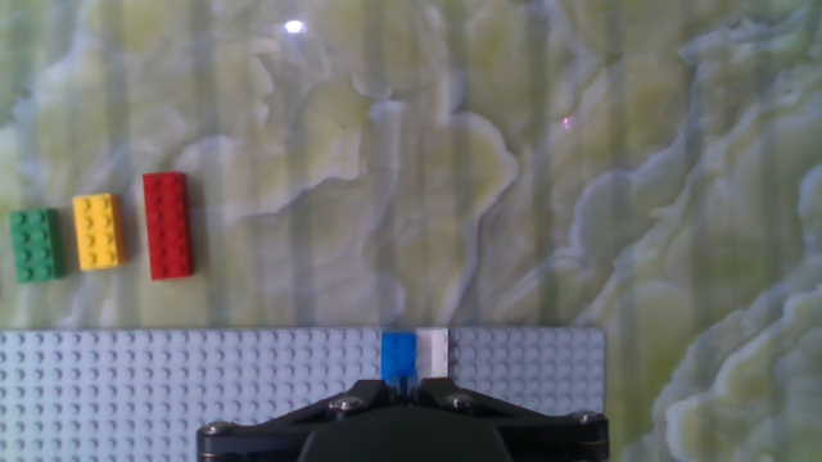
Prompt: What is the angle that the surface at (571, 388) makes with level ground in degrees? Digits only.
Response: 1

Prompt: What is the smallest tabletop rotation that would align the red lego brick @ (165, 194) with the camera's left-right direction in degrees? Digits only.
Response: 85

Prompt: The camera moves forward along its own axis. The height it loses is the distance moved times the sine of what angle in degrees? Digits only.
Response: 85

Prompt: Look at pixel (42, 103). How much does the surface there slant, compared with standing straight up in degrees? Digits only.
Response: 90

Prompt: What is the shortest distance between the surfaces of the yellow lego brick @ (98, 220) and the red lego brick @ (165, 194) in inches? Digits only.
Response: 0.4

